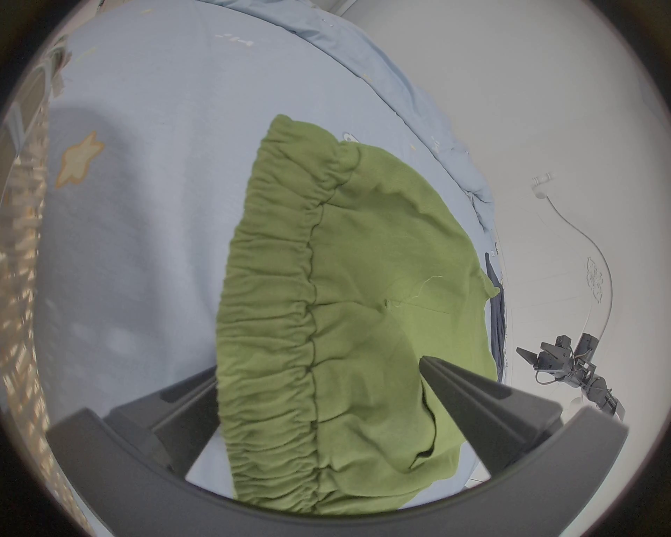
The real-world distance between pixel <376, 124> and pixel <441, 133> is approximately 321 millimetres.
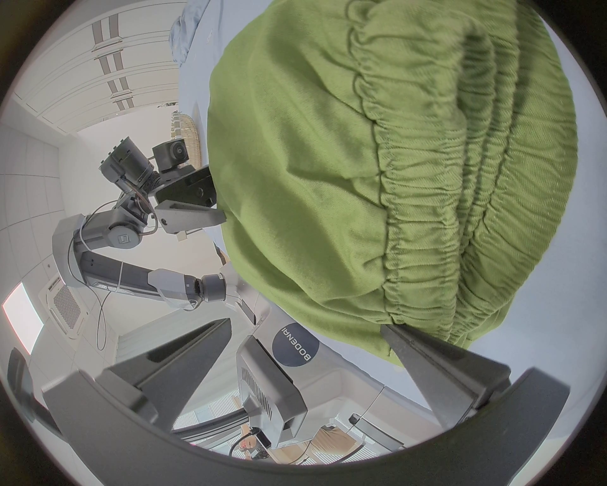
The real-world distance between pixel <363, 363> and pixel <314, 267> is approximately 150 millimetres.
